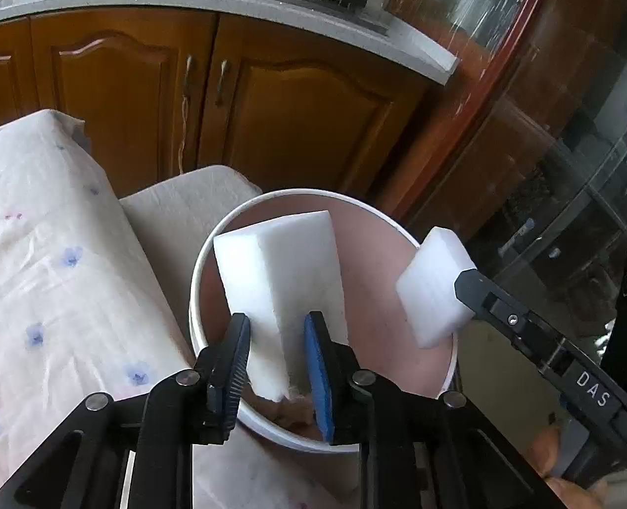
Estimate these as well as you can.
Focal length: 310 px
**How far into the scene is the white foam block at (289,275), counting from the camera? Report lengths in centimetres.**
About 11.3 centimetres from the camera.

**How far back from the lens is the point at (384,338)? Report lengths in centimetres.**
Its depth is about 29.5 centimetres.

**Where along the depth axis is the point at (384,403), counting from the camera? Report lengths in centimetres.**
Approximately 7.0 centimetres.

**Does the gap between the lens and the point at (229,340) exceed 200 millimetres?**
no

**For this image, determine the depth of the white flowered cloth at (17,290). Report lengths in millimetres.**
It's roughly 130 millimetres from the lens.

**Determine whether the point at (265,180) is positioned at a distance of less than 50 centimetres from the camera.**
no

